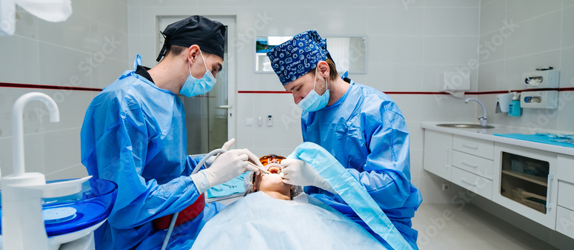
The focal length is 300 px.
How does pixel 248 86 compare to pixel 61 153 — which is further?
pixel 248 86

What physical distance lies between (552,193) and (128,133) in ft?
8.16

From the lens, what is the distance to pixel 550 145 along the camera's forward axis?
1941 mm

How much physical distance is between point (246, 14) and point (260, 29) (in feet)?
0.72

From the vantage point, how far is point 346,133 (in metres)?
1.51

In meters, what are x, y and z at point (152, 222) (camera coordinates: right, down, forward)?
(-0.57, 0.41, 1.23)

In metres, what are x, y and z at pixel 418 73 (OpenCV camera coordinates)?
(1.46, -0.58, 3.36)

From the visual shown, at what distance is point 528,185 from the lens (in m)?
2.21

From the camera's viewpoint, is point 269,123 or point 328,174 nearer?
point 328,174

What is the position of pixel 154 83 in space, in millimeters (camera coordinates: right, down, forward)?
(-619, -194, 1342)

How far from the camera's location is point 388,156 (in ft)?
4.24

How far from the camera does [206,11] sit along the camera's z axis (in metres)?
3.17

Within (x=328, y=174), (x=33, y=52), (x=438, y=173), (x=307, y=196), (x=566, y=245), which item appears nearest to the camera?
(x=328, y=174)

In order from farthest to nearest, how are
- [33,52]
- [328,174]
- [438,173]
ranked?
1. [438,173]
2. [33,52]
3. [328,174]

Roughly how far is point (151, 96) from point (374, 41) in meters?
2.69

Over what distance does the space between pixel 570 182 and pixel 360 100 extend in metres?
1.45

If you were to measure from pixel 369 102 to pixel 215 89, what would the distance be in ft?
7.44

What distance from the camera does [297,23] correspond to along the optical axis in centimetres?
323

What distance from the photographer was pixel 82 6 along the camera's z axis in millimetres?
2361

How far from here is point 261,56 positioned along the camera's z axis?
3235 millimetres

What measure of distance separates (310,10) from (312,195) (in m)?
2.40

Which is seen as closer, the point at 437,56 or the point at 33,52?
the point at 33,52

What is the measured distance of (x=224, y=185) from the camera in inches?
69.6
